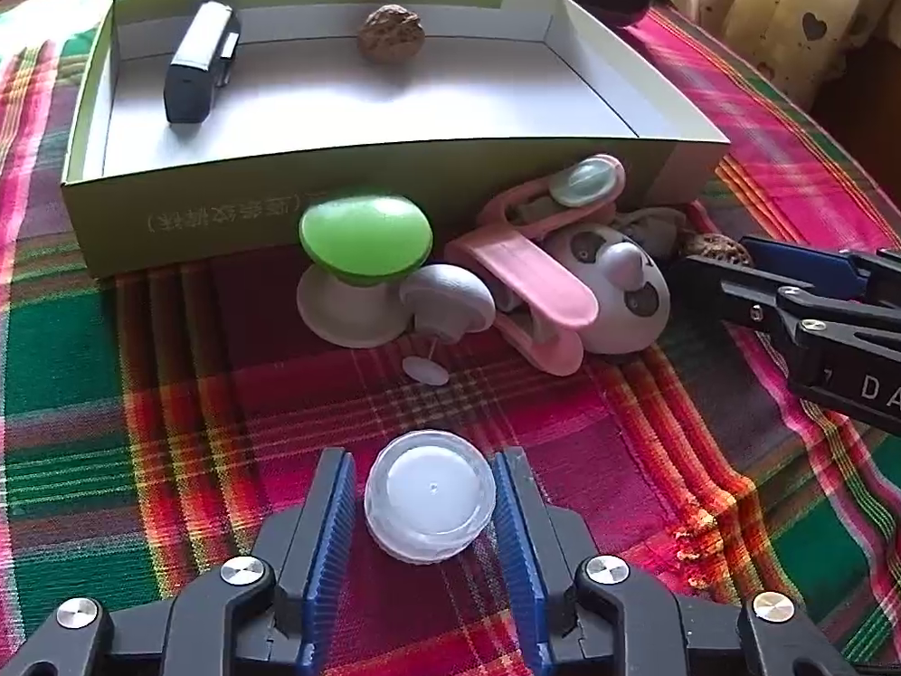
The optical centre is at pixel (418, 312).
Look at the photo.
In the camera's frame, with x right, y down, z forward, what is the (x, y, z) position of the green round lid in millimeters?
-14, -20, 133
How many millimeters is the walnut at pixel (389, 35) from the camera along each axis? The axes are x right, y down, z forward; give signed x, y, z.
-15, -127, 225
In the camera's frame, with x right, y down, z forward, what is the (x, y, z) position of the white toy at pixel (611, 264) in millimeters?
56, -17, 157
